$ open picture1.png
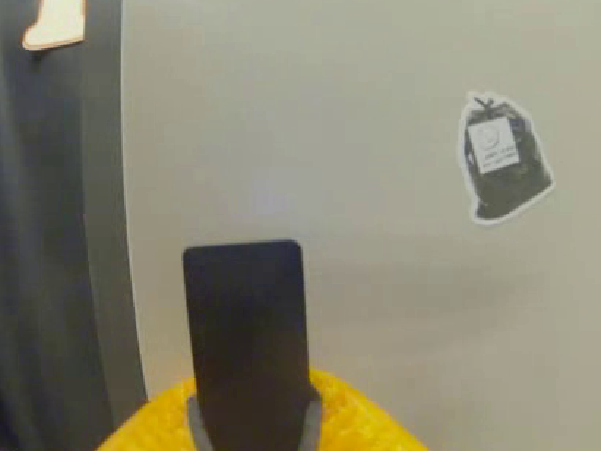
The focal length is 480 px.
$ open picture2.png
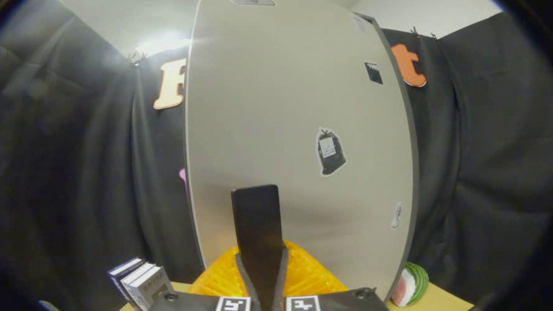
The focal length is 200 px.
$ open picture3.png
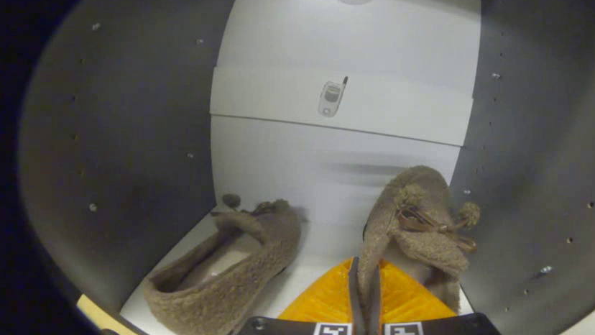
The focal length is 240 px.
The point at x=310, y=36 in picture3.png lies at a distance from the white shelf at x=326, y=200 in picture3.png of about 10.3 in.
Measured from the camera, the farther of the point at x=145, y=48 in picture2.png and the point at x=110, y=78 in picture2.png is the point at x=145, y=48 in picture2.png.
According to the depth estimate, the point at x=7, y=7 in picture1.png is 24.8 in from the camera.
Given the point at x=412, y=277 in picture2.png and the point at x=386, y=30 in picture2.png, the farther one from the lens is the point at x=386, y=30 in picture2.png.
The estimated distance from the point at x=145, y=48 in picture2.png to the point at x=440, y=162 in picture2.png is 62.6 in.
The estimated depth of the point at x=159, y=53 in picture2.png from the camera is 29.4 in.
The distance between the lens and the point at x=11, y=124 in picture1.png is 25.2 in.
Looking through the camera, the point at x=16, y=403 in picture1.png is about 25.7 in away.
